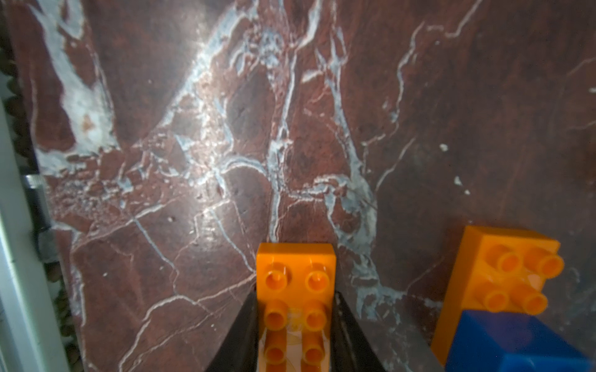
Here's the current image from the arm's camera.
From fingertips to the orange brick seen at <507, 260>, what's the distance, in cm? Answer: Roughly 8.8 cm.
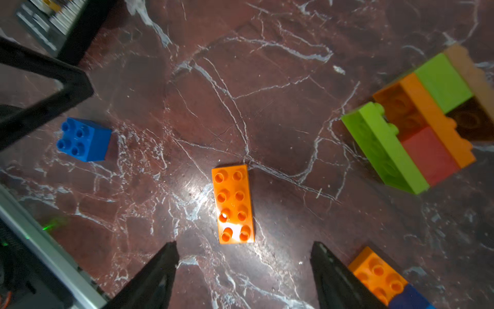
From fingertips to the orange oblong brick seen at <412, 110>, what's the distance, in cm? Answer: Roughly 13.7 cm.
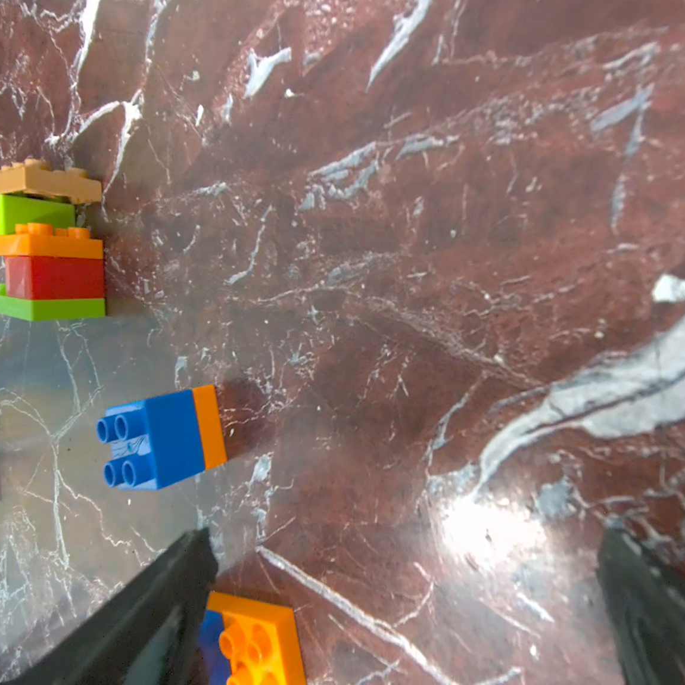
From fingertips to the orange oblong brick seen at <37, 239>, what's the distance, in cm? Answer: Roughly 21.9 cm.
